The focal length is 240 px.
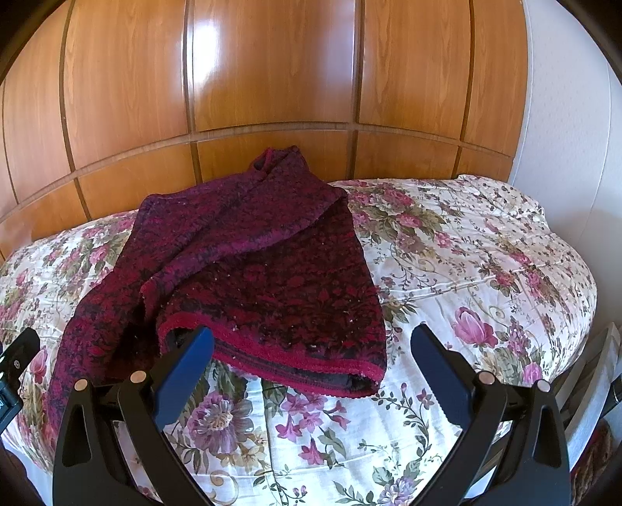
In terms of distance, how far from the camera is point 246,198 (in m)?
0.374

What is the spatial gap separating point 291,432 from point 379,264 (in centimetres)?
24.3

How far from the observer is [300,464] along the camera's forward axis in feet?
0.468

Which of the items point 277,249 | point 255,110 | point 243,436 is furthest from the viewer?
point 255,110

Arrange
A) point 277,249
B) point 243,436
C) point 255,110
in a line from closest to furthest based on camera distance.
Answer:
point 243,436 < point 277,249 < point 255,110

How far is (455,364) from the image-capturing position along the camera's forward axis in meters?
0.073

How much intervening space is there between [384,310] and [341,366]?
0.404ft

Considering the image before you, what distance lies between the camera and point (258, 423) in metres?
0.168

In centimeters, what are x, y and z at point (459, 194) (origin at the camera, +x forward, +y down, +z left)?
(55.0, -17.7, -41.1)

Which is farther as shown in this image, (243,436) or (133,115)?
(133,115)

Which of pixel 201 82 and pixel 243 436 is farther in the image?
pixel 201 82

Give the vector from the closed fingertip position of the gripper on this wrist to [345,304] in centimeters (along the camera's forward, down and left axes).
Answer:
(9.3, 0.6, -3.3)

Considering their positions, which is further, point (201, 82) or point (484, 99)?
point (484, 99)

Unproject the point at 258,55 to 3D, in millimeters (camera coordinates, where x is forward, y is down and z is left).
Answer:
(329, -390, 98)

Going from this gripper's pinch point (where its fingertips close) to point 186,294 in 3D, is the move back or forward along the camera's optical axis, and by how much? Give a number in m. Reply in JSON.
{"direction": "forward", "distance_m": 0.033}

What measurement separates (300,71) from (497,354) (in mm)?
571

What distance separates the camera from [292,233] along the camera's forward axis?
0.314 m

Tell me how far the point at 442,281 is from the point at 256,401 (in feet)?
0.929

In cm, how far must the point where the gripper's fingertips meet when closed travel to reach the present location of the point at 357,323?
8.3

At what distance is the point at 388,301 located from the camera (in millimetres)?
279

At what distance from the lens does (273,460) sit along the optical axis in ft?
0.471

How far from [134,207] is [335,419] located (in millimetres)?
579

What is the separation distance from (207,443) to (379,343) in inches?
6.69

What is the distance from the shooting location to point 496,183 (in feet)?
2.014

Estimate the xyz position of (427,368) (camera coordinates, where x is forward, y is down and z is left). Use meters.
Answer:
(0.089, 0.048, -0.052)

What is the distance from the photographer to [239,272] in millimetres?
251

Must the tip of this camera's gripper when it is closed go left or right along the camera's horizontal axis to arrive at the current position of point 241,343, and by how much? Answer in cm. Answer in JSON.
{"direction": "left", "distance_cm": 4.8}
